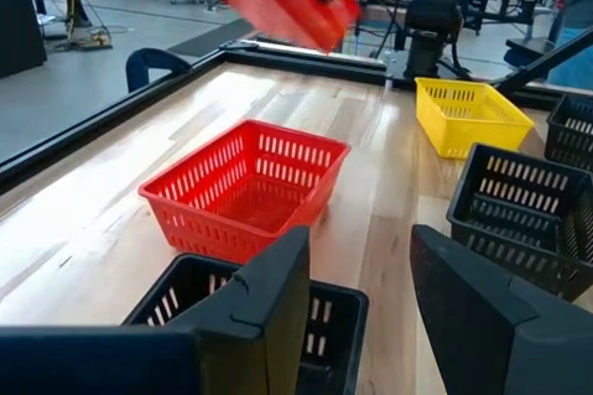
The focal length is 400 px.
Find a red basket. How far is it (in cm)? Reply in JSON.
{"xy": [248, 186], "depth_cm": 40.2}
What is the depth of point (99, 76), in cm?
314.3
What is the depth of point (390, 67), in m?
0.757
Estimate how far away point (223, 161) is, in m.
0.371
